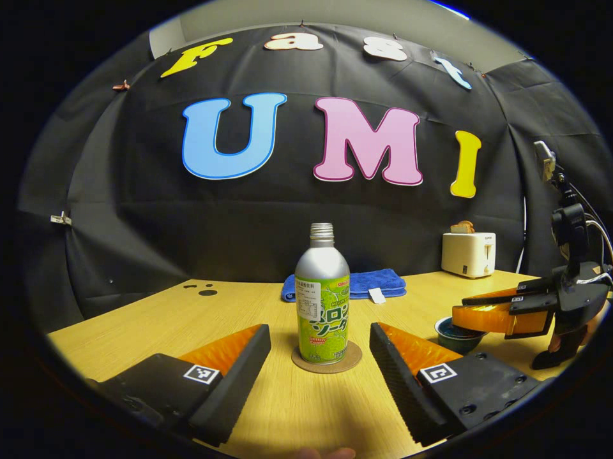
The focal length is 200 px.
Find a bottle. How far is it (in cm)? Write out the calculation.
Pixel: (321, 271)
Opposite edges: (295, 293), (348, 293)
Apparent size = 348 - 295 = 53 px
Real size ≈ 5.6 cm
Distance = focal length × real size / apparent size = 200 × 5.6 / 53 = 21.1 cm
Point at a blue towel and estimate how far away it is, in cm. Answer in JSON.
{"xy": [372, 279], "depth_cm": 55.1}
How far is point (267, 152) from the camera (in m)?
0.510
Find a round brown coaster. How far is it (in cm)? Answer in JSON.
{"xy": [352, 357], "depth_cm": 22.8}
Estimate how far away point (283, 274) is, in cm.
59.4
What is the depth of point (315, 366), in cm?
21.2
